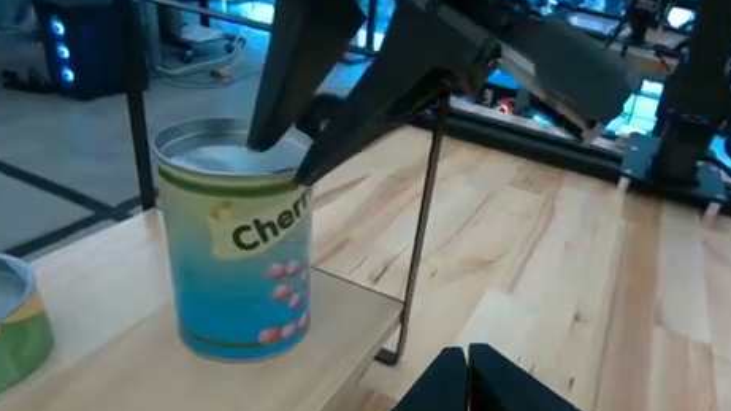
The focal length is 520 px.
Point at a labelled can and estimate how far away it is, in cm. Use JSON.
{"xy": [238, 208], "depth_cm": 20.7}
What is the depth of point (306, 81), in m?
0.204
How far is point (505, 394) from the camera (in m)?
0.080
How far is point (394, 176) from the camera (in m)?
0.571
